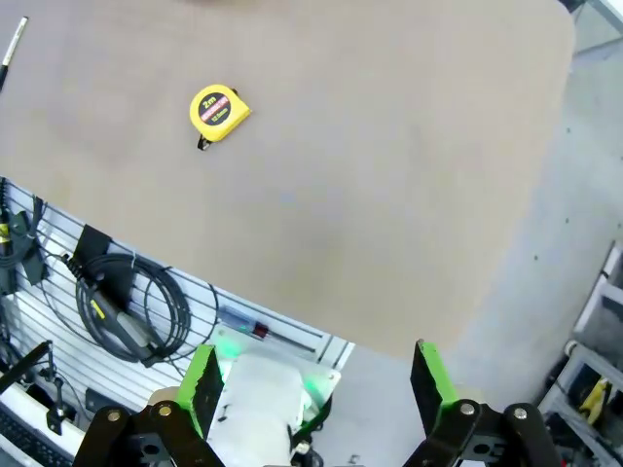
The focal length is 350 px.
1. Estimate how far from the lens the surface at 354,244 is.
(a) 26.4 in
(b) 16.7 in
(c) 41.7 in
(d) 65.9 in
b
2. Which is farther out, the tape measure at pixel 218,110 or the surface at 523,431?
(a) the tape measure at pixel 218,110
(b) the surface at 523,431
a
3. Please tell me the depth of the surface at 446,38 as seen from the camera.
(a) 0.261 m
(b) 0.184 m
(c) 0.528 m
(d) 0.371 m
d
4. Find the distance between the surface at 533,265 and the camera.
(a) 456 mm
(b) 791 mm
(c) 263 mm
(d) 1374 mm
d
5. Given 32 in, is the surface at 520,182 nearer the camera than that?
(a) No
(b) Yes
b
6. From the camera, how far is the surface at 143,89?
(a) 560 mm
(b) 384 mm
b
